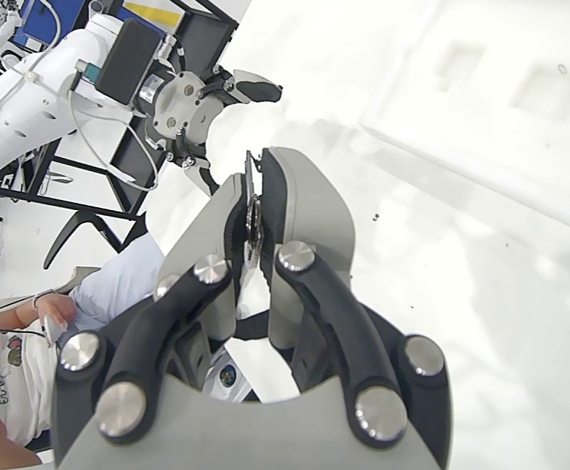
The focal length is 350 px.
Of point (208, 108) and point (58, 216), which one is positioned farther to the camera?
point (58, 216)

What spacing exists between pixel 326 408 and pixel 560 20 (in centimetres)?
41.4

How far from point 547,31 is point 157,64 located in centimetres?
40.4

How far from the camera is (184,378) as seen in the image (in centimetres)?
8.2

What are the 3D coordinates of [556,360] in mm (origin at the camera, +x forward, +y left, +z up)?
(315, -234, -109)

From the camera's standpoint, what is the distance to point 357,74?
0.464 m

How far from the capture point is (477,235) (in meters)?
0.362

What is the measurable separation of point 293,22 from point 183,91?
12.94 inches

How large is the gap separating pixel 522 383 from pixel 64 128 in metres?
0.567

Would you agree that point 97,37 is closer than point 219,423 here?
No

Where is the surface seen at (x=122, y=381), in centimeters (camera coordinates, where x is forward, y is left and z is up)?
(6.5, 3.0, -2.6)

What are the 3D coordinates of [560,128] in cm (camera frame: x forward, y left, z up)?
(30.0, -25.1, 9.5)

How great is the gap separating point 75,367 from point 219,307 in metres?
0.032

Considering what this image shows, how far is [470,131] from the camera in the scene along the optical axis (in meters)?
0.344

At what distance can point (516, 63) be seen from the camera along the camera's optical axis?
0.321 m

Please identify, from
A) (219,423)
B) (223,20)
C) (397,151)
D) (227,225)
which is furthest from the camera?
(223,20)

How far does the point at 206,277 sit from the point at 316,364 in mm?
33

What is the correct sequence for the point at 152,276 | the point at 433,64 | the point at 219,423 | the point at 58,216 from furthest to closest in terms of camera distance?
the point at 58,216 > the point at 152,276 > the point at 433,64 > the point at 219,423

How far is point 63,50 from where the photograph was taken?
0.347m

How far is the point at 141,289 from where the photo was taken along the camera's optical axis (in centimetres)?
84.3

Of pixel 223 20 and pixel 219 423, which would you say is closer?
pixel 219 423

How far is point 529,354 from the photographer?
12.91 inches

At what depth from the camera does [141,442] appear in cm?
6.1
